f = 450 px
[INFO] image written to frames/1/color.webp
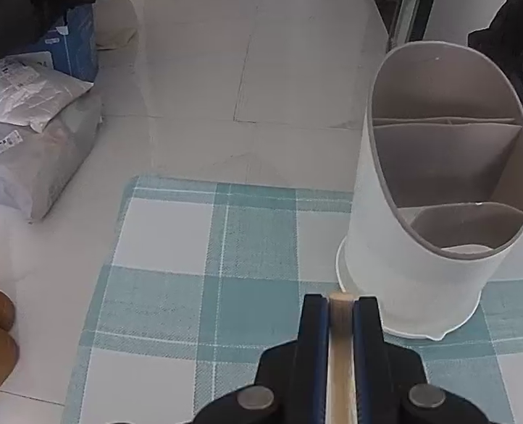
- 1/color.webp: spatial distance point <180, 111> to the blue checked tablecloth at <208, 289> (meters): 0.951
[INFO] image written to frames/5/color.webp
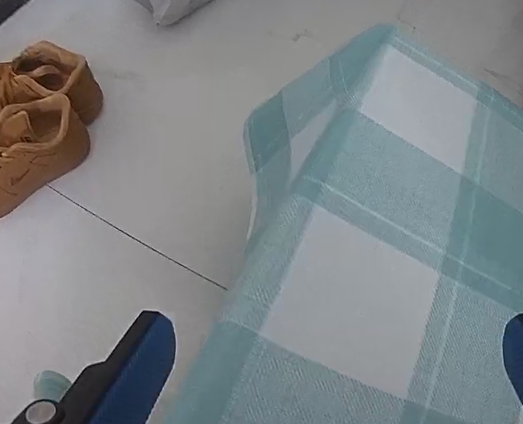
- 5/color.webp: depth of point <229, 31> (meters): 0.841
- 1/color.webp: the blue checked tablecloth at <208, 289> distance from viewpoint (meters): 0.329
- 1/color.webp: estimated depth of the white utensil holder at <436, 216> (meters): 0.239
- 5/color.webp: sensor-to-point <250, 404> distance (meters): 0.171
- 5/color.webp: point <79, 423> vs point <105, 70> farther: point <105, 70>
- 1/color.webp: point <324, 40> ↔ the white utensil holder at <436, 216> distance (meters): 1.469
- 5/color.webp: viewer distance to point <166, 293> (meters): 0.607
